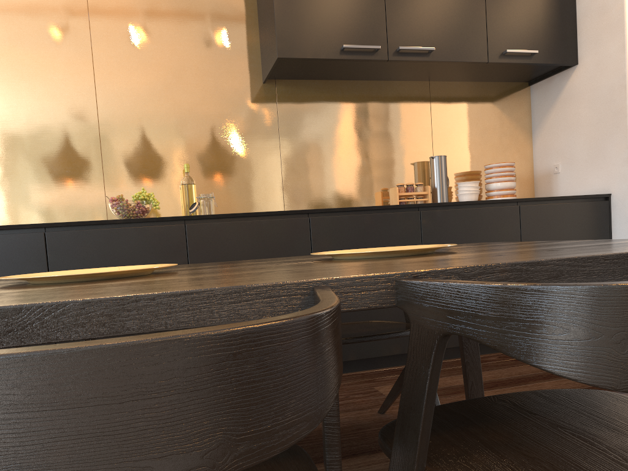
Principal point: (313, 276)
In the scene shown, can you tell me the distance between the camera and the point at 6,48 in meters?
3.03

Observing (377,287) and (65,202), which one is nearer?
(377,287)

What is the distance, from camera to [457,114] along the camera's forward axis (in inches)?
149

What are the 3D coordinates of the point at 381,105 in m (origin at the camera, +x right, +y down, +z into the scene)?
(0.45, -1.14, 3.62)

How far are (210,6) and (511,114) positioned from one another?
85.9 inches

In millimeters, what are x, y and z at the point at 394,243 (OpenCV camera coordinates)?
(433, -179, 2936)

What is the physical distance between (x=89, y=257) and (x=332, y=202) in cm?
160

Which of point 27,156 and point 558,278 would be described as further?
point 27,156

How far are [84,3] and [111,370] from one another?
135 inches

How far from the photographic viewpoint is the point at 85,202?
3174 millimetres

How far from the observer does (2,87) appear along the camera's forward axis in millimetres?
3032

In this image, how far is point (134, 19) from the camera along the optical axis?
126 inches

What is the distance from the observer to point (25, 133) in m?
3.07

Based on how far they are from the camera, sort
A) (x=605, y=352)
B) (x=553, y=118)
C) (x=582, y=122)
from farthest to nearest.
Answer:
(x=553, y=118), (x=582, y=122), (x=605, y=352)

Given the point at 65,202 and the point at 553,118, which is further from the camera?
the point at 553,118

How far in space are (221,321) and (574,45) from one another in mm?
3629

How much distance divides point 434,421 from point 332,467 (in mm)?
288

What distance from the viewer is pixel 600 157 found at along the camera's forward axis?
3348mm

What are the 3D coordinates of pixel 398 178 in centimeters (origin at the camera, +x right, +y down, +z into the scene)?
(57, -67, 368)

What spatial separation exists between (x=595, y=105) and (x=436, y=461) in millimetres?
3287

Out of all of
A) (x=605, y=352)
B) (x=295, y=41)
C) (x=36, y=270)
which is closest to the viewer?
(x=605, y=352)

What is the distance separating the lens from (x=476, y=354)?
75.8 inches

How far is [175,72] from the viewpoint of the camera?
129 inches
